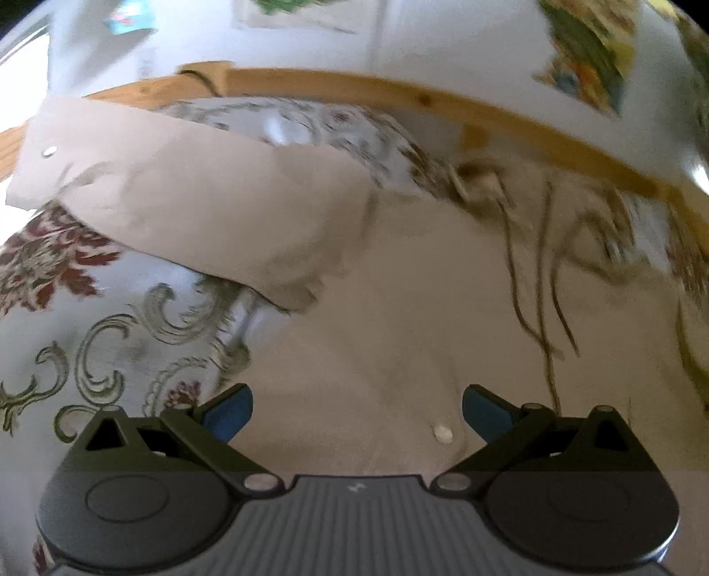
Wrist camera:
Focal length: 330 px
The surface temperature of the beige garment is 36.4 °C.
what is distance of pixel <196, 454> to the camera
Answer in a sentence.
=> That's 6.7 centimeters.
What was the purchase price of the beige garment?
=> The price of the garment cannot be determined from the photo.
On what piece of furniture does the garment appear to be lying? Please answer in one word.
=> Bed
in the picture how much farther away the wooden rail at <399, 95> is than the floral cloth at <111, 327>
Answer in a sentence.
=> Depth difference is 29.2 centimeters.
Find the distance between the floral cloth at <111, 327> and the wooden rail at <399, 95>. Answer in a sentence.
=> My estimate is 56.0 centimeters.
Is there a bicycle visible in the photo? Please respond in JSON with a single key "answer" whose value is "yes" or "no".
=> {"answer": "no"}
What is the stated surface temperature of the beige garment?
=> 36.4 °C
